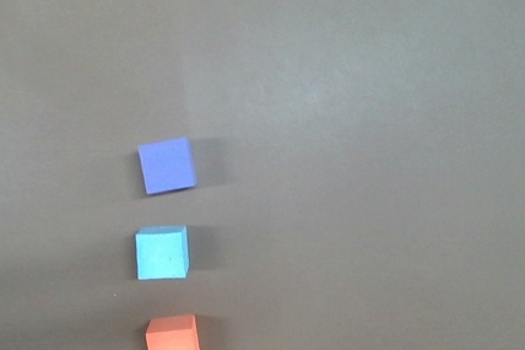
Operator: Could you work out the distance between the orange block located at (172, 337) and the sky-blue block located at (161, 246)?
Robot: 12.4 cm
Operator: Could you tell me the width of the blue block located at (166, 160)?
Robot: 6.3 cm
Operator: I'd like to know the width of the sky-blue block located at (161, 246).
Robot: 6.5 cm
